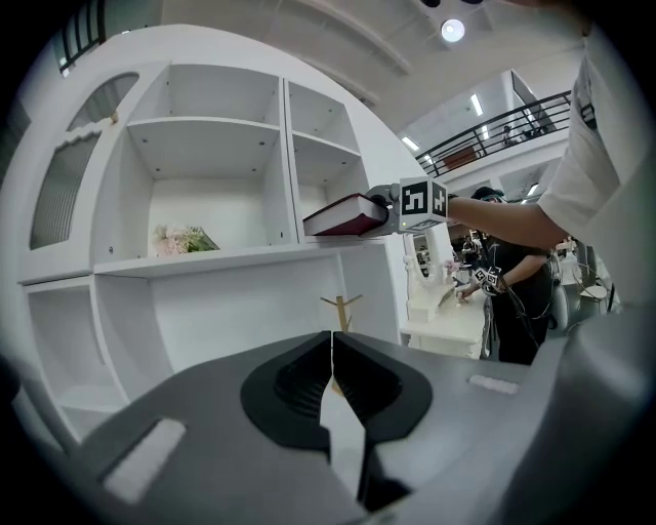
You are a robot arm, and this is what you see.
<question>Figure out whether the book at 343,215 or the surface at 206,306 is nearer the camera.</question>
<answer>The book at 343,215, I think.</answer>
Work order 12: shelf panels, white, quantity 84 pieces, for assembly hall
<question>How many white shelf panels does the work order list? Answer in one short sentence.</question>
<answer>The work order lists 84 pieces.</answer>
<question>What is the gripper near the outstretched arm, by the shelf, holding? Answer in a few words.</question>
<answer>A dark red book</answer>
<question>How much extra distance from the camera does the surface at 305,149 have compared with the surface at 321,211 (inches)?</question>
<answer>Around 3.2 inches deeper.</answer>
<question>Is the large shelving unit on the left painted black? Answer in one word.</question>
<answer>No</answer>
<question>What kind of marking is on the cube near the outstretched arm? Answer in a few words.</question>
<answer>A black-and-white square marker pattern</answer>
